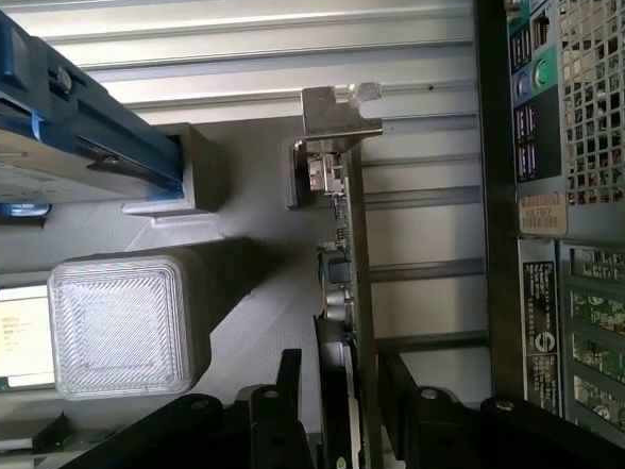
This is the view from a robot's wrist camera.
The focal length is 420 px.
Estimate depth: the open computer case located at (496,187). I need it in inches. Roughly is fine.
The depth is 8 in.

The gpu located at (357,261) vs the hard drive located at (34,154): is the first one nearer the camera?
no

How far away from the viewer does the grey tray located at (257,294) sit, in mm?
Its depth is about 220 mm.

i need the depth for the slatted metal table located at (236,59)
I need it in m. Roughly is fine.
About 0.23 m from the camera.

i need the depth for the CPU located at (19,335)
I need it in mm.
I'd estimate 203 mm.

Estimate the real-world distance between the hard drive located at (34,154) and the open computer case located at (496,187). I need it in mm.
approx 193 mm

